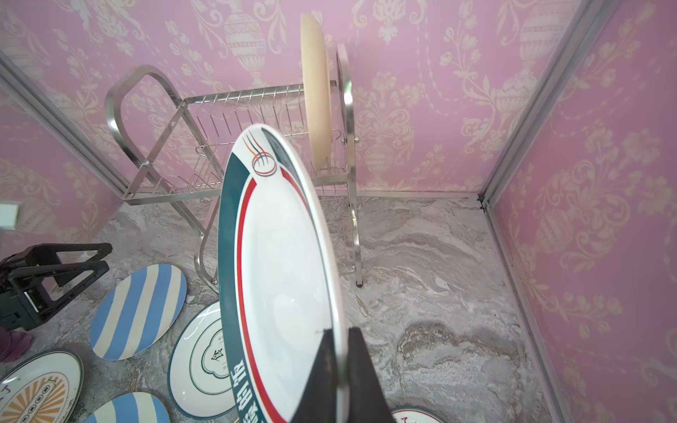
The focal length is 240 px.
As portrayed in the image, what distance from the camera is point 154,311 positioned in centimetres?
54.8

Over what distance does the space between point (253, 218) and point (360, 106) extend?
0.446 meters

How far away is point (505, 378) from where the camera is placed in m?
0.428

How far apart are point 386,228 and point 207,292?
473 millimetres

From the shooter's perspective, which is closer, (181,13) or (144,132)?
(181,13)

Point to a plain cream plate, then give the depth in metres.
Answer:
[316,92], 0.268 metres

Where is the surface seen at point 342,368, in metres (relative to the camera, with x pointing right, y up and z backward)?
(0.001, -0.048, -0.075)

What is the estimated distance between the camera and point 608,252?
14.65 inches

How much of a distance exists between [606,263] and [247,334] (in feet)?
1.733

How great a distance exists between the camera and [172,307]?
0.551 m

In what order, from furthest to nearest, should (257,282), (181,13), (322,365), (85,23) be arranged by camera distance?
1. (85,23)
2. (181,13)
3. (257,282)
4. (322,365)

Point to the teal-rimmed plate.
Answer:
(282, 274)

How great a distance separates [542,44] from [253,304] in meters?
0.613

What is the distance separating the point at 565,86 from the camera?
0.450 m

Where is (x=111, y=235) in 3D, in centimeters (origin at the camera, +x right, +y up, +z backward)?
(-67.5, -8.1, -69.9)

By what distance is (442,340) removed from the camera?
1.549ft

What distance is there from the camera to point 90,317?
55.6cm

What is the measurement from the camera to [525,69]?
467 mm

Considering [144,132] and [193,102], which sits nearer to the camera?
[193,102]
